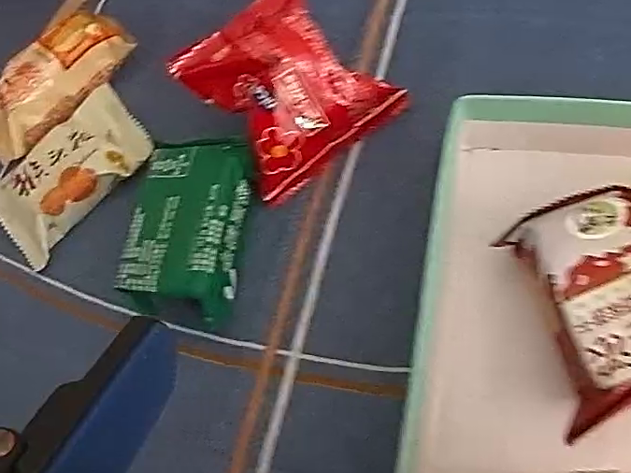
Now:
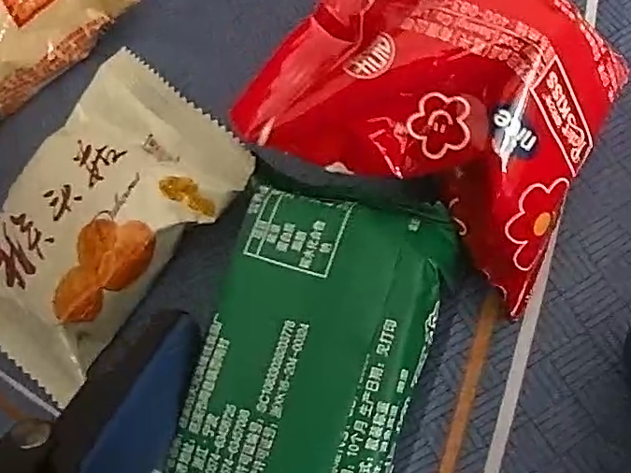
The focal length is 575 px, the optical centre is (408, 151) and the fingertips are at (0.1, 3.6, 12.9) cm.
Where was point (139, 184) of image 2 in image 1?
[96, 152]
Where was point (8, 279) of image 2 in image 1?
[20, 192]
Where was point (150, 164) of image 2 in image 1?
[104, 143]
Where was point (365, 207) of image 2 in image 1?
[206, 144]
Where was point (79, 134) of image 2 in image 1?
[73, 125]
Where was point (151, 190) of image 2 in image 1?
[101, 155]
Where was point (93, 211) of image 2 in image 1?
[71, 162]
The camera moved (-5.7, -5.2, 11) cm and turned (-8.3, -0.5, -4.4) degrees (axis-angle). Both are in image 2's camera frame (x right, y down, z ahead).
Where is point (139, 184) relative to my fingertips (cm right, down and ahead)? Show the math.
In image 1: (96, 152)
Lens distortion: significant, but it mostly cancels in the depth
Corrected for the turn = (96, 152) rotated by (8.3, 0.5, 4.4) degrees = (102, 44)
Shift in y = 44 - 184 = -140 px
Pixels from centre = 44 - 151 = -107 px
Depth = (focal length × move down - pixels from centre × move ahead) / shift = (575 × (-5.2) - (-107) × 11) / (-140) = (-2990 - (-1177)) / (-140) = -1813 / (-140) = 12.9 cm
Right of the camera ≈ -6.5 cm
Down from the camera ≈ 0.8 cm
Offset = (right, down, depth) - fingertips = (-6.5, 0.8, 12.9) - (0.1, 3.6, 12.9) = (-6.6, -2.8, 0.0) cm
Would closing now pinch that exact spot? no
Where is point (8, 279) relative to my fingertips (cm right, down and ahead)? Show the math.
In image 1: (20, 192)
Lens distortion: too large to triangulate
Depth ≈ 12.2 cm
Right of the camera ≈ -10.5 cm
Down from the camera ≈ 3.4 cm
Offset = (right, down, depth) - fingertips = (-10.5, 3.4, 12.2) - (0.1, 3.6, 12.9) = (-10.6, -0.2, -0.7) cm
Would closing now pinch that exact spot? no
